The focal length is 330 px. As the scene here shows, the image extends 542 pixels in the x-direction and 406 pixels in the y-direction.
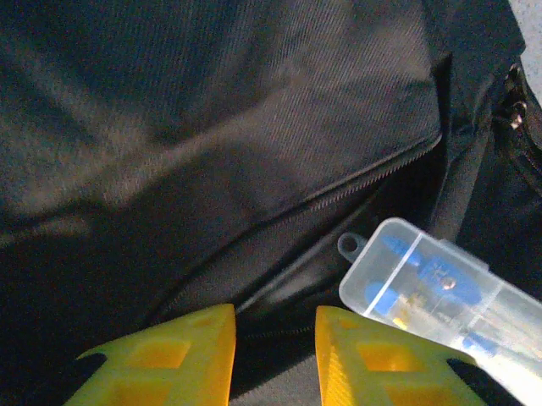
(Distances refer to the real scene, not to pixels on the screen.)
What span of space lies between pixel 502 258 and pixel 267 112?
0.18 m

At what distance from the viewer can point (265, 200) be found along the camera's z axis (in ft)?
0.38

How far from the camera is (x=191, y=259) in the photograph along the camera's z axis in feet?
0.36

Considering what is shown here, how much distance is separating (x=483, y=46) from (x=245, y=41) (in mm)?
144

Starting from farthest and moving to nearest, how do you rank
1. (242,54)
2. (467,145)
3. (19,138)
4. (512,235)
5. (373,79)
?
(512,235), (467,145), (373,79), (242,54), (19,138)

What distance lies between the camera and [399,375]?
0.06 m

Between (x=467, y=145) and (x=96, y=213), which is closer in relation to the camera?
(x=96, y=213)

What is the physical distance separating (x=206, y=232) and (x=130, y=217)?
0.03m

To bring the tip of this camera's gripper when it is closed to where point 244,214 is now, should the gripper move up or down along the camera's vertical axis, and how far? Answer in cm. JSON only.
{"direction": "up", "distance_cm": 3.0}

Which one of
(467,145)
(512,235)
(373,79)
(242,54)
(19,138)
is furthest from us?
(512,235)

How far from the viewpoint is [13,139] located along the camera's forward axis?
73mm

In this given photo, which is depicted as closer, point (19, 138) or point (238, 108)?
point (19, 138)

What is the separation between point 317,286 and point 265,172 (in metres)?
0.06

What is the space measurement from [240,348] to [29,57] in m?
0.12

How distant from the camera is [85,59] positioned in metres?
0.08

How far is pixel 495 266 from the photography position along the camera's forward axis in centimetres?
19.6

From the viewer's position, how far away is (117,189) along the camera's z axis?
0.294 ft

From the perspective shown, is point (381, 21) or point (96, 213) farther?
point (381, 21)

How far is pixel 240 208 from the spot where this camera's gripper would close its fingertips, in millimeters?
40

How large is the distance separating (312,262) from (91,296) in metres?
0.08

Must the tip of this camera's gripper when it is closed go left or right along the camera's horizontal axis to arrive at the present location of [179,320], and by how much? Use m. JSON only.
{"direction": "left", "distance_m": 0.023}

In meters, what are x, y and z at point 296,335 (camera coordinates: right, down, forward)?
(0.011, 0.055, 0.136)

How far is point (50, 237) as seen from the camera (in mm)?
85

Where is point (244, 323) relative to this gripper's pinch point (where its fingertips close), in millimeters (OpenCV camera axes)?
(-12, 13, 35)

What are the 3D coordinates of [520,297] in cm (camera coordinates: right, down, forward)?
(9.0, 3.4, 11.7)

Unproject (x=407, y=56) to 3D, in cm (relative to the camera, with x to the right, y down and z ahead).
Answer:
(5.0, -5.3, 11.9)

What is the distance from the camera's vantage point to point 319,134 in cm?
11.5
